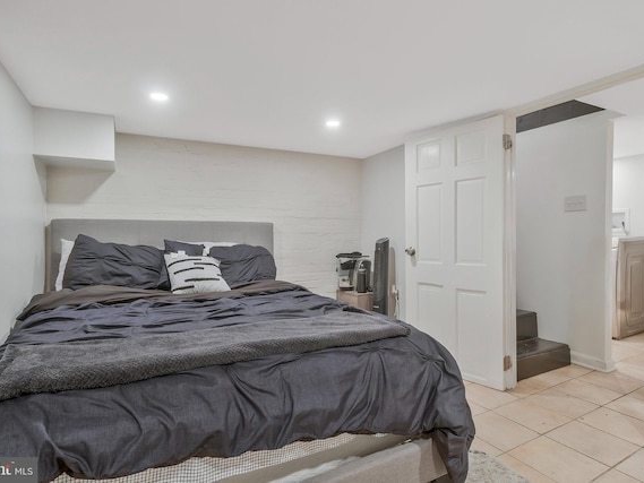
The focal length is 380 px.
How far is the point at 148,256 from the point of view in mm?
3072

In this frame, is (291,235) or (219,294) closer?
(219,294)

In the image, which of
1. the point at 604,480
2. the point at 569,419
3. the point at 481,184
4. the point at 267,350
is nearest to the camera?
the point at 267,350

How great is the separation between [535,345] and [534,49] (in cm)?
254

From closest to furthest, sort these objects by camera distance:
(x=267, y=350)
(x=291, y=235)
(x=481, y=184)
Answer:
1. (x=267, y=350)
2. (x=481, y=184)
3. (x=291, y=235)

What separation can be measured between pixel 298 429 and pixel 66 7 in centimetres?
193

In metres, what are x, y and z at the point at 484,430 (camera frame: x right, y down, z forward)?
(0.97, 1.13, 2.29)

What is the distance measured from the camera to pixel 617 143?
164 inches

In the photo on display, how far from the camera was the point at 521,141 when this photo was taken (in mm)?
3821

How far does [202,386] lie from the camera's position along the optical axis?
48.0 inches

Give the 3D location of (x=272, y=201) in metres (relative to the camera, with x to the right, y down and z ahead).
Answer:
(-0.53, -0.42, 4.11)

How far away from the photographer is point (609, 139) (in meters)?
3.21

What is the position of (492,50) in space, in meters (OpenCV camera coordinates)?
(0.88, -0.98, 1.97)

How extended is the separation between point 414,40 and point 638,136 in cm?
331

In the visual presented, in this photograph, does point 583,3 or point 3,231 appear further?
point 3,231

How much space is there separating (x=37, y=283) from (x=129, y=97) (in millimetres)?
1547

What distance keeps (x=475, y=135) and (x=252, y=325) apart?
7.51ft

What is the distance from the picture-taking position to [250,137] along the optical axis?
3.60 m

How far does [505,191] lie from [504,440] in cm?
166

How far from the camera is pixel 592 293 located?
3.29m

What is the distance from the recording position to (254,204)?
13.2 feet

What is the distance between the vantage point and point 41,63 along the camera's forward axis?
2.11m
